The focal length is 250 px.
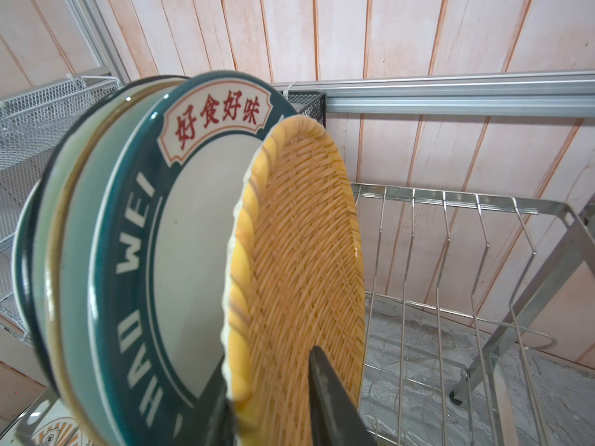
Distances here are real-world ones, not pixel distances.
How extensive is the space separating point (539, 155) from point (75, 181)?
42.7cm

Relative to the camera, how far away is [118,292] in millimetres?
72

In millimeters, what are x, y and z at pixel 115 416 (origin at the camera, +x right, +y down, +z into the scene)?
(-52, 52, 67)

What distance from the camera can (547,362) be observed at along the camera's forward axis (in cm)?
43.7

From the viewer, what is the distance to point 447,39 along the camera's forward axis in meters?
0.285

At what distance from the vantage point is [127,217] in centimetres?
7.6

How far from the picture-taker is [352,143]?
0.394 m

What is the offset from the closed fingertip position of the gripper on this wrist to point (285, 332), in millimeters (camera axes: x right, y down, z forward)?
(5, 0, 26)

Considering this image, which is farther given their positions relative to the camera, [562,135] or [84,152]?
[562,135]

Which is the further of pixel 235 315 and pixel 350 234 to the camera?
pixel 350 234

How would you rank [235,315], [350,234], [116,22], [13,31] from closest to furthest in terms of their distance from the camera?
[235,315], [350,234], [13,31], [116,22]

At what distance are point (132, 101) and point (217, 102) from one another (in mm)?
37

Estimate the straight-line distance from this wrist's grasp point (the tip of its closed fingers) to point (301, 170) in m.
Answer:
0.086

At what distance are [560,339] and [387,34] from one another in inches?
19.84

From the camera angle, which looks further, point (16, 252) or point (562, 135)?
point (562, 135)

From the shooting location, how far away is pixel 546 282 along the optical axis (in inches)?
8.89

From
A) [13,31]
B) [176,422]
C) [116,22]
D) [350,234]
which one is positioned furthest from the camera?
[116,22]

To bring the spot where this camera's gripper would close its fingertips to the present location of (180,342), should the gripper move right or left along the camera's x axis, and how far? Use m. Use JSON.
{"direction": "left", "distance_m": 0.038}

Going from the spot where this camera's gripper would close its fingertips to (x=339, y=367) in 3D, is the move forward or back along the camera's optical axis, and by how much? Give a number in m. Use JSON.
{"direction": "forward", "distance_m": 0.079}

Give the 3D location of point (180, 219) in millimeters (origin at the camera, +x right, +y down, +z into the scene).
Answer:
(-51, -2, 104)

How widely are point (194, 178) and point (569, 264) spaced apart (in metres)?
0.268

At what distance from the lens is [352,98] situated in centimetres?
32.5

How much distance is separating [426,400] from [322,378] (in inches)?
17.04

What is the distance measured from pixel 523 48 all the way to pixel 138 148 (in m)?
0.360

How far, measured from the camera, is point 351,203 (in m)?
0.195

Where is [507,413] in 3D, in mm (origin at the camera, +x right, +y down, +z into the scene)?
(201, 173, 269)

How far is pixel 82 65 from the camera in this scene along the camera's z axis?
17.10 inches
